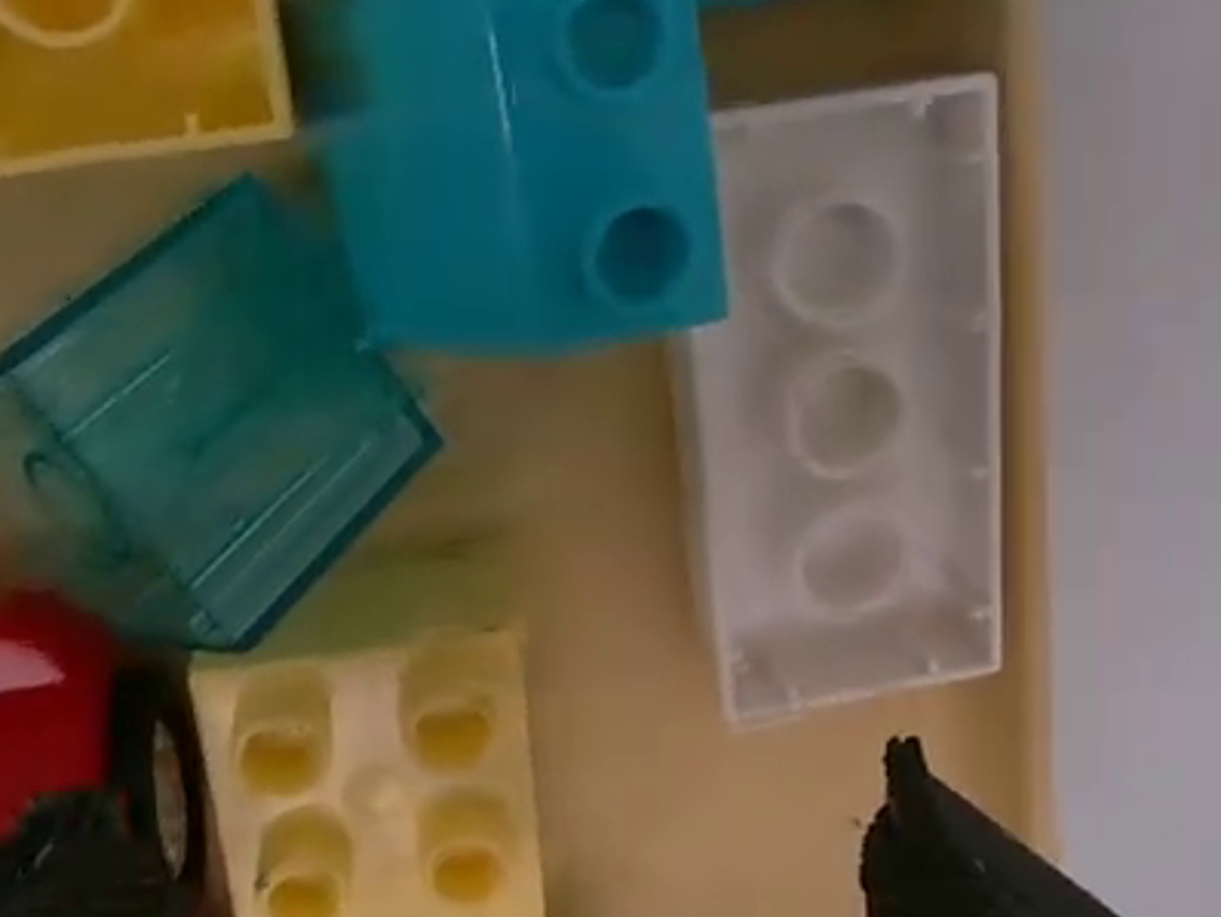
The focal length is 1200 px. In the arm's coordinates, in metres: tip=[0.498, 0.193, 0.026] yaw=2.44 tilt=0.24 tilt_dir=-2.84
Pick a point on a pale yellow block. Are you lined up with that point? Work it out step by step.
Pale yellow block: pixel (372, 734)
Going straight down, the gripper lands at: (459, 689)
Offset right in the picture: about -0.009 m
Offset up in the picture: about -0.005 m
Picture right, in the arm's axes = (cos(yaw), sin(yaw)) = (cos(2.44), sin(2.44)) = (-0.764, 0.645)
Picture up, in the arm's axes = (-sin(yaw), cos(yaw)) = (-0.645, -0.764)
Move = offset right * picture right + offset up * picture up = -0.009 * (-0.764, 0.645) + (-0.005) * (-0.645, -0.764) = (0.010, -0.002) m
Target = tip + move = (0.498, 0.193) + (0.010, -0.002) = (0.508, 0.191) m
Distance to move = sqrt(0.010^2 + (-0.002)^2) = 0.010 m
Lined up (within 0.02 m)? 0.010 < 0.02, so yes
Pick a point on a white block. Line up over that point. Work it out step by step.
White block: pixel (842, 406)
Going straight down, the gripper lands at: (459, 689)
Offset right in the picture: about 0.040 m
Offset up in the picture: about 0.026 m
Picture right, in the arm's axes = (cos(yaw), sin(yaw)) = (cos(2.44), sin(2.44)) = (-0.764, 0.645)
Picture up, in the arm's axes = (-sin(yaw), cos(yaw)) = (-0.645, -0.764)
Move = offset right * picture right + offset up * picture up = 0.040 * (-0.764, 0.645) + 0.026 * (-0.645, -0.764) = (-0.047, 0.006) m
Target = tip + move = (0.498, 0.193) + (-0.047, 0.006) = (0.451, 0.199) m
Distance to move = sqrt((-0.047)^2 + 0.006^2) = 0.047 m
Already lined up (within 0.02 m)? 0.047 >= 0.02, so no
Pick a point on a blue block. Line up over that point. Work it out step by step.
Blue block: pixel (194, 430)
Going straight down, the gripper lands at: (459, 689)
Offset right in the picture: about -0.023 m
Offset up in the picture: about 0.029 m
Picture right, in the arm's axes = (cos(yaw), sin(yaw)) = (cos(2.44), sin(2.44)) = (-0.764, 0.645)
Picture up, in the arm's axes = (-sin(yaw), cos(yaw)) = (-0.645, -0.764)
Move = offset right * picture right + offset up * picture up = -0.023 * (-0.764, 0.645) + 0.029 * (-0.645, -0.764) = (-0.001, -0.037) m
Target = tip + move = (0.498, 0.193) + (-0.001, -0.037) = (0.497, 0.156) m
Distance to move = sqrt((-0.001)^2 + (-0.037)^2) = 0.037 m
Already lined up (within 0.02 m)? 0.037 >= 0.02, so no
